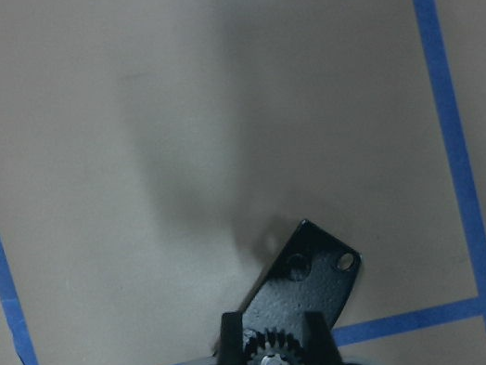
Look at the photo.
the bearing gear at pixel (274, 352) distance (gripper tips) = 0.008 meters
